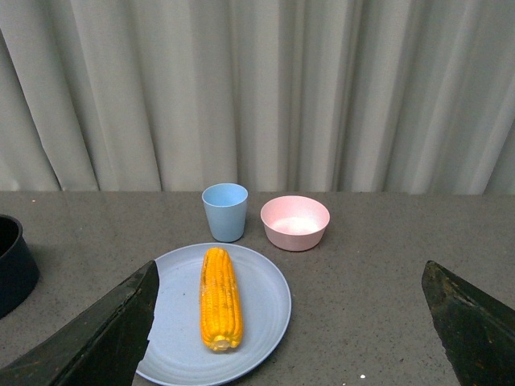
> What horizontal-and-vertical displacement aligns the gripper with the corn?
left: 2.0 in, then down: 9.1 in
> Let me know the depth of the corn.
approximately 14.6 in
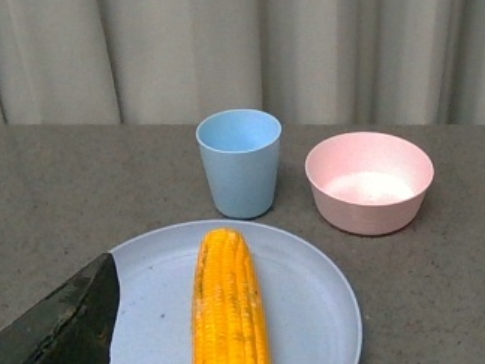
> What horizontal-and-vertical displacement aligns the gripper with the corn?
left: 2.1 in, then down: 9.1 in
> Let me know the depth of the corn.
approximately 14.7 in
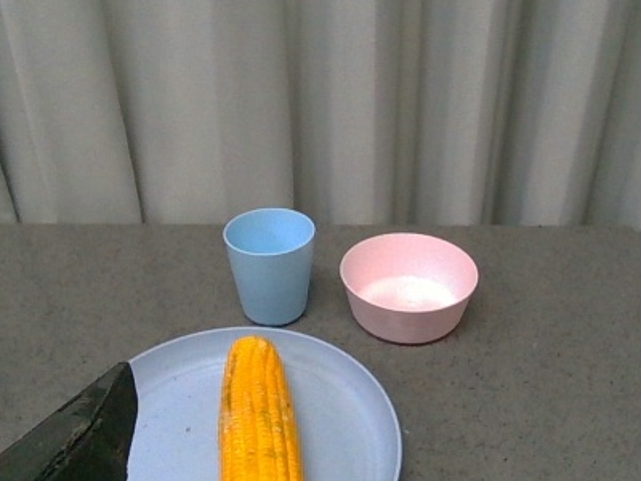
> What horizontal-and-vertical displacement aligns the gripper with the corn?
left: 2.1 in, then down: 9.1 in
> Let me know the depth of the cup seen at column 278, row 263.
approximately 20.4 in
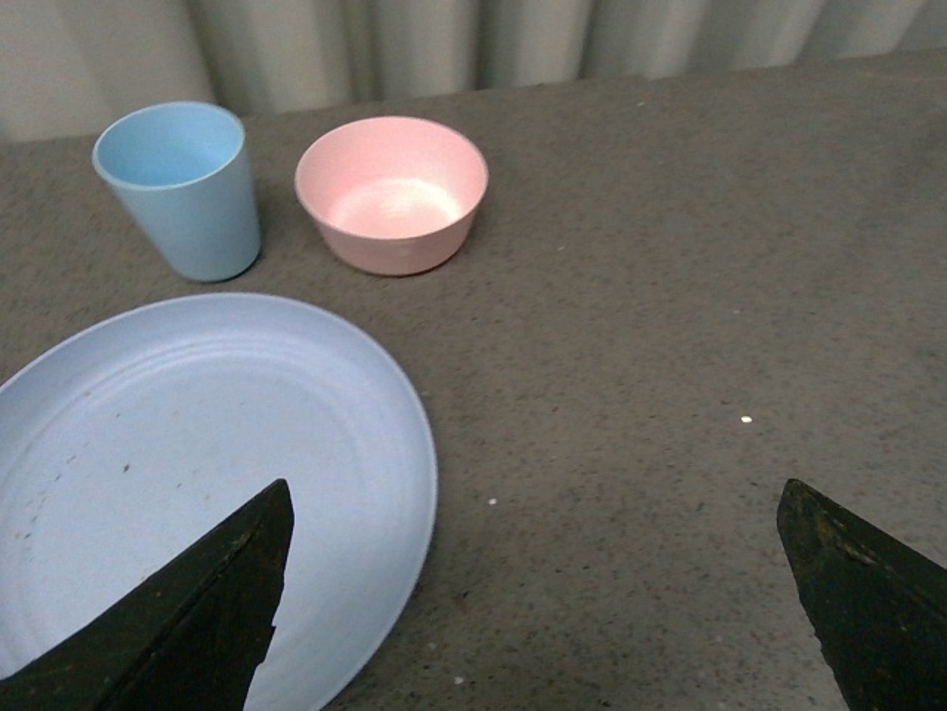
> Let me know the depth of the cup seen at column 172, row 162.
approximately 13.8 in
